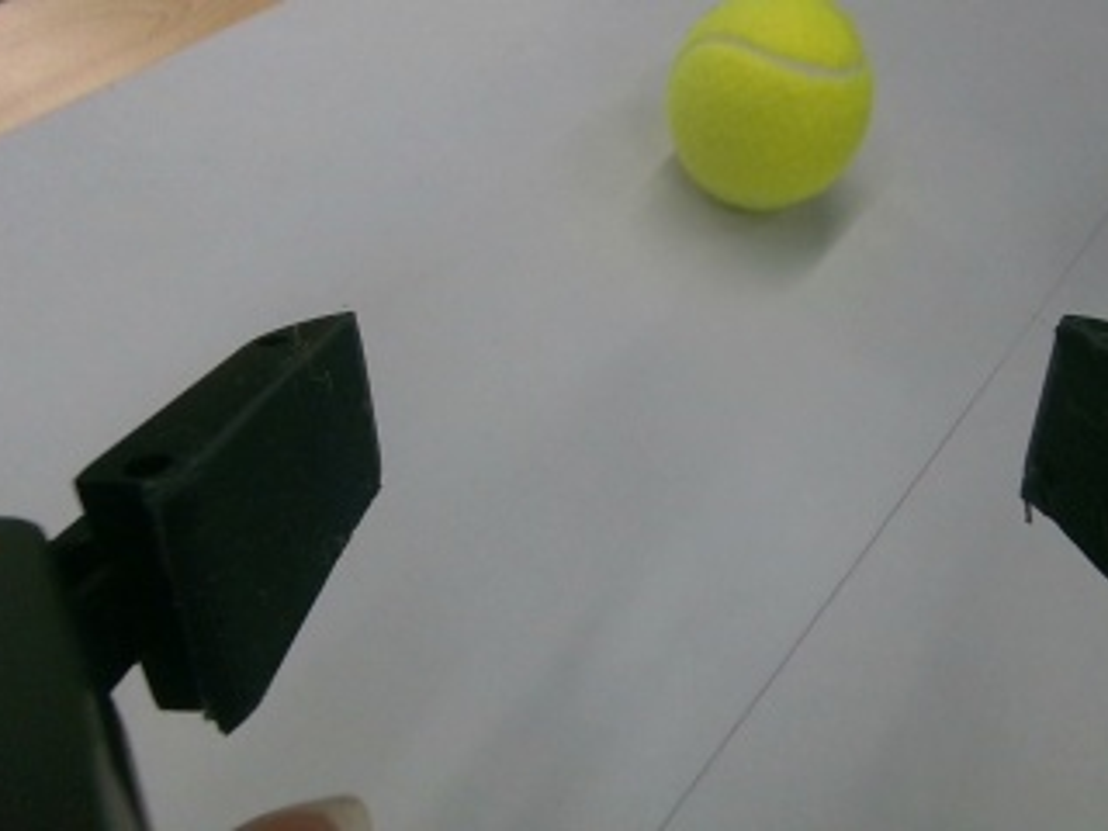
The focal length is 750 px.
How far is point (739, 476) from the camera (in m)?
0.218
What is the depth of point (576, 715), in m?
0.182
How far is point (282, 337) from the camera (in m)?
0.087
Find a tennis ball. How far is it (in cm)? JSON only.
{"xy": [770, 102], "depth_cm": 21.8}
